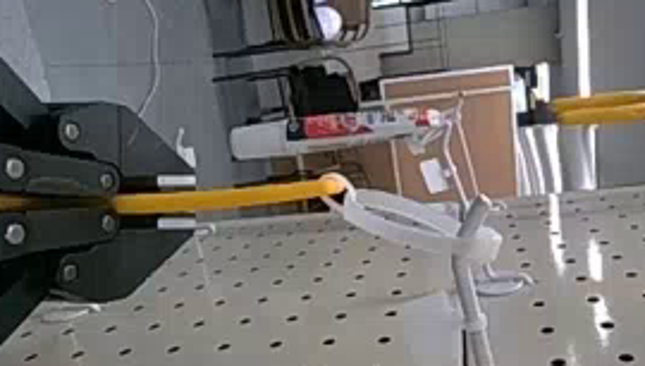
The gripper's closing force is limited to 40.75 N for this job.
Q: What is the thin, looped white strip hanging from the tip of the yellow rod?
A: A plastic loop, like a zip tie
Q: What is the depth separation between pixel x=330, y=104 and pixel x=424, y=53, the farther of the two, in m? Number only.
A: 2.61
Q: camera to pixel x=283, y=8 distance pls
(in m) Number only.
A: 3.04
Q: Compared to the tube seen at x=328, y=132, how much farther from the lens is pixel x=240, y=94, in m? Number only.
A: 3.01
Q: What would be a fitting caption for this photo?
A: A black gripper holds a yellow rod with a white loop at its tip above a surface dotted with holes.
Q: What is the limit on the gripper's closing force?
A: 40.75 N
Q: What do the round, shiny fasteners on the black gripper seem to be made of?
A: Metal
